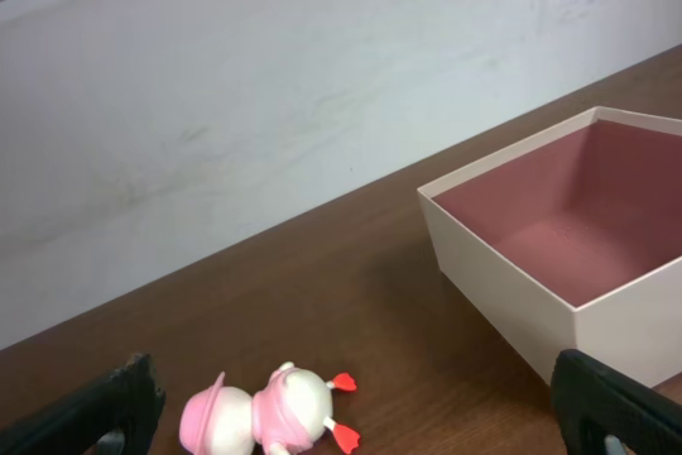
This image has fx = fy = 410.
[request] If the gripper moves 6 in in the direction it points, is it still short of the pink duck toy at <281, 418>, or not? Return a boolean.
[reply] false
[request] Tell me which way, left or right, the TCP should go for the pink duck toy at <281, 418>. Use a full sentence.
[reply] From the hand's current position, the pink duck toy at <281, 418> is to the left.
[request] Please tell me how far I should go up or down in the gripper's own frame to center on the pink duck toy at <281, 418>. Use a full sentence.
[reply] For the arm to point straight at the pink duck toy at <281, 418>, its up/down shift in the tool frame is 6.2 in down.
